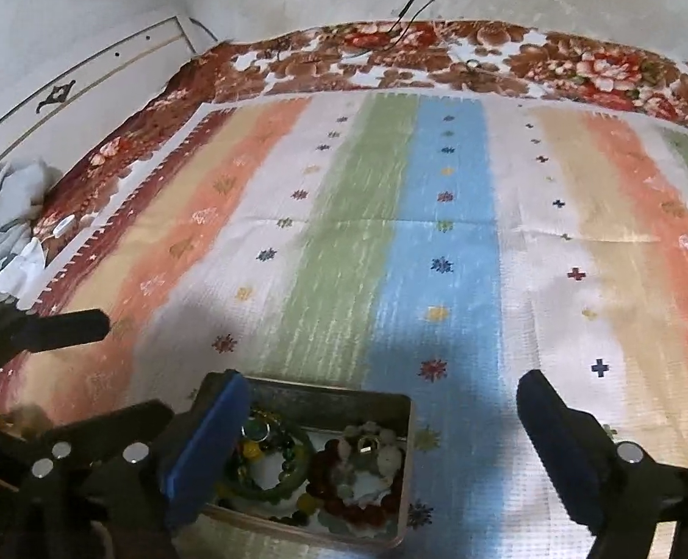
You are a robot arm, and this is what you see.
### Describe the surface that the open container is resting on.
a multicoloured striped cloth

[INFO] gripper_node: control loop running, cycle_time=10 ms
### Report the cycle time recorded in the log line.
10 ms

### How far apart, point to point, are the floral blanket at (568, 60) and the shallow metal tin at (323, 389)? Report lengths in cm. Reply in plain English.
About 94.4 cm.

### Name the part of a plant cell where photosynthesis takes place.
the chloroplast

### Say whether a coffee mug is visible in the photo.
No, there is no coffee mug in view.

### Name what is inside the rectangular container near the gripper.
beaded bracelets

